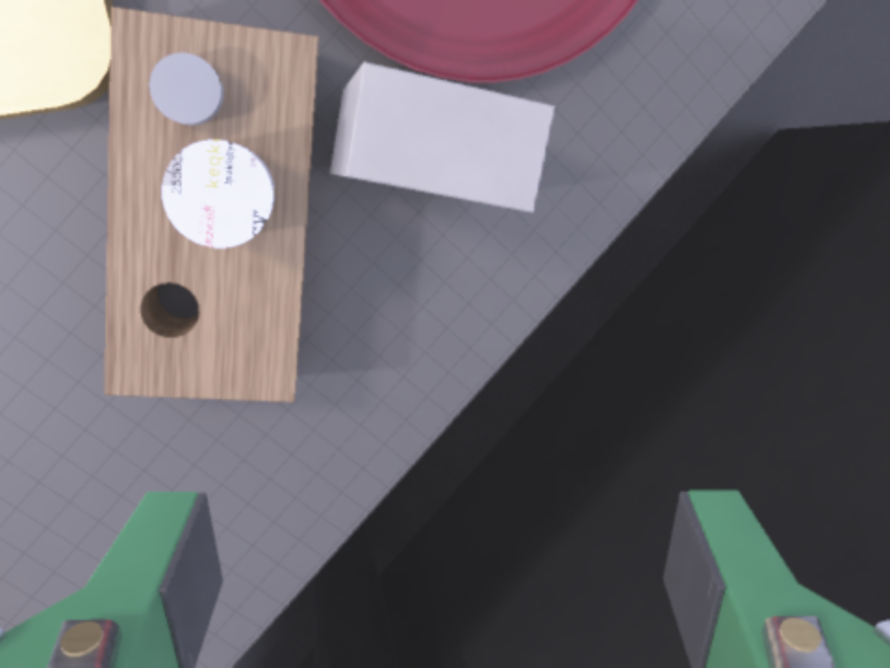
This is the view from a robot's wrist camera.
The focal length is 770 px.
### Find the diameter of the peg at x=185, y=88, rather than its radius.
3 centimetres

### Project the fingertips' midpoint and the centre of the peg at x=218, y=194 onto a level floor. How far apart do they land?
7 centimetres

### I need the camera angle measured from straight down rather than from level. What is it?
16 deg

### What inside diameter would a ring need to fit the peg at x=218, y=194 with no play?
5 centimetres

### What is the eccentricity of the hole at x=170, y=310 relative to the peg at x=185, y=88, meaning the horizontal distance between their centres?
11 centimetres

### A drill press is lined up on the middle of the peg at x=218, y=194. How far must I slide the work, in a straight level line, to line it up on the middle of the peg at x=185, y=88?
5 centimetres

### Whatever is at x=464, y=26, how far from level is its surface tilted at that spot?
1 deg

